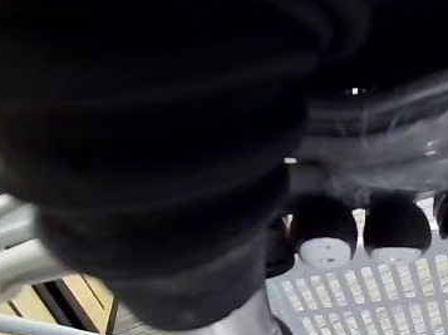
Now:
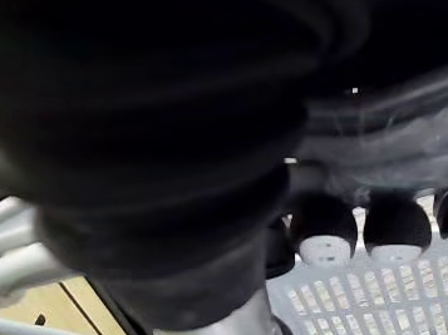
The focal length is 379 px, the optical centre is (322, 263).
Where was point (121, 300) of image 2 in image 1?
on the gripper
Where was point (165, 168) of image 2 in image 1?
on the gripper
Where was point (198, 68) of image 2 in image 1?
on the gripper
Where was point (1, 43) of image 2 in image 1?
on the gripper
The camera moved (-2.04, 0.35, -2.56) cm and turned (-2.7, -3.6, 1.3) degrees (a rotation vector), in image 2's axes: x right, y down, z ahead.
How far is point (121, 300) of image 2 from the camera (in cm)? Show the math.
Match in image 1: it moves with the camera, so can't triangulate
Depth by eye ~ 7.2 cm
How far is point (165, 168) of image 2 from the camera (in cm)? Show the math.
Match in image 1: it moves with the camera, so can't triangulate
Depth by eye ~ 5.2 cm
